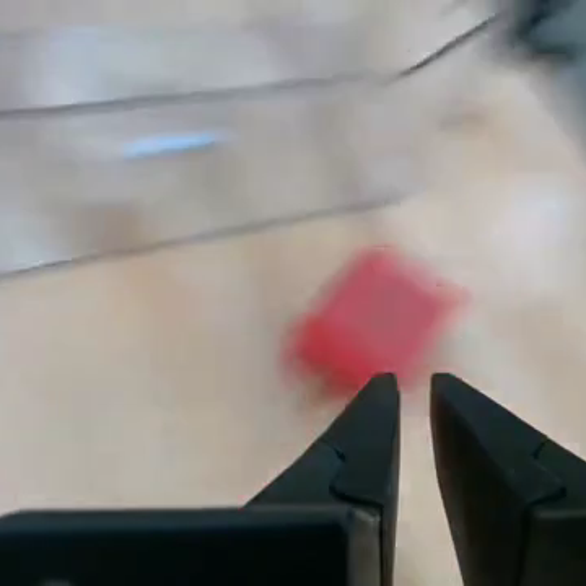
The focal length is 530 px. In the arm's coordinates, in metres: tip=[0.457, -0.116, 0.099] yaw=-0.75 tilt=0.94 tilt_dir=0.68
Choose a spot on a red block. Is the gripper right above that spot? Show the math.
Red block: pixel (375, 319)
Going straight down, the gripper lands at: (340, 498)
Offset right in the image ≈ 0.008 m
Offset up in the image ≈ 0.061 m
Image right, in the arm's axes = (cos(yaw), sin(yaw)) = (cos(-0.75), sin(-0.75)) = (0.732, -0.682)
Image up, in the arm's axes = (-sin(yaw), cos(yaw)) = (0.682, 0.732)
Move = offset right × image right + offset up × image up = 0.008 × (0.732, -0.682) + 0.061 × (0.682, 0.732) = (0.047, 0.039) m
Target = tip + move = (0.457, -0.116) + (0.047, 0.039) = (0.504, -0.077) m
Length of the move = √(0.047² + 0.039²) = 0.061 m
Lined up (within 0.02 m)? 0.061 ≥ 0.02, so no
